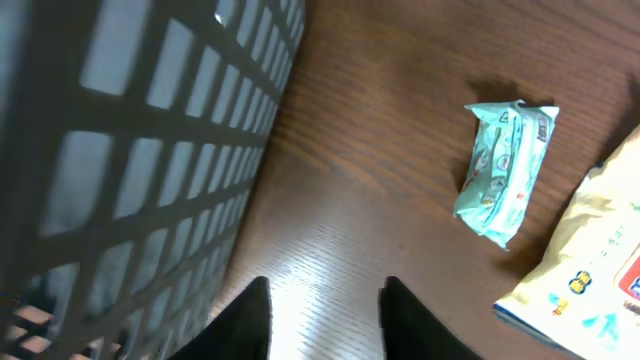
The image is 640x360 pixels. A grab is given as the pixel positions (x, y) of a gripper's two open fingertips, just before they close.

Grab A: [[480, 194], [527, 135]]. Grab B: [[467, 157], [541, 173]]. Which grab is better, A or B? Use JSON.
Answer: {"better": "B", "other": "too_narrow"}

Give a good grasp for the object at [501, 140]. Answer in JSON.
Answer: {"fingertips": [[462, 155], [542, 183]]}

